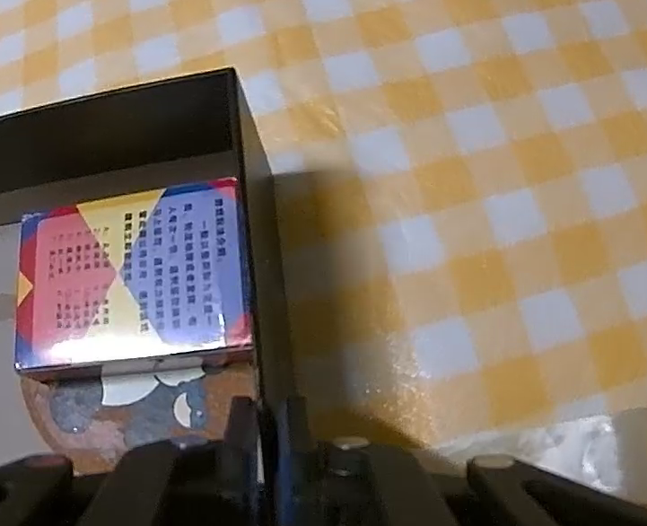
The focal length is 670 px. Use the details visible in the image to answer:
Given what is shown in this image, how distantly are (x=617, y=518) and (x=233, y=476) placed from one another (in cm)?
5.6

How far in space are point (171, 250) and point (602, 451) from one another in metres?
0.155

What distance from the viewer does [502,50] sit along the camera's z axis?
0.262 meters

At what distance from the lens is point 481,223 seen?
23.7cm

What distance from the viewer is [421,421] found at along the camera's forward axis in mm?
215

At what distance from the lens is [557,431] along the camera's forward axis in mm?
203

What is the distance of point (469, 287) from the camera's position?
0.753 ft

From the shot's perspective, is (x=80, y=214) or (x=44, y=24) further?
(x=44, y=24)

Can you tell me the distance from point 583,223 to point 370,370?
0.095m

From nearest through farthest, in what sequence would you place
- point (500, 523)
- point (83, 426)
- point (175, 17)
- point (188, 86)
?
point (500, 523), point (188, 86), point (83, 426), point (175, 17)

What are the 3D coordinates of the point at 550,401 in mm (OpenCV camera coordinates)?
(76, 46, 212)

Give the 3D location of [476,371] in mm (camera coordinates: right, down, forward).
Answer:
(51, 36, 219)

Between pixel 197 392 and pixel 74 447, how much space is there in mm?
49

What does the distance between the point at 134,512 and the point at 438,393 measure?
157 millimetres

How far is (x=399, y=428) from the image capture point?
0.707 ft

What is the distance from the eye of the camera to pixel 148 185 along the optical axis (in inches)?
9.19

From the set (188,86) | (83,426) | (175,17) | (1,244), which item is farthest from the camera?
(175,17)

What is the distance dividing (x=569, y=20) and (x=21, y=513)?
0.278 m

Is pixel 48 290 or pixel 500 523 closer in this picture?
pixel 500 523

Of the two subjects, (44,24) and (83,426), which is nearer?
(83,426)

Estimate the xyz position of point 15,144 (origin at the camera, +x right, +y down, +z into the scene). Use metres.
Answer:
(-0.105, -0.041, 0.211)

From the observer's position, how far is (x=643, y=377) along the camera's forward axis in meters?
0.212

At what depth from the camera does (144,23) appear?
28.7 centimetres
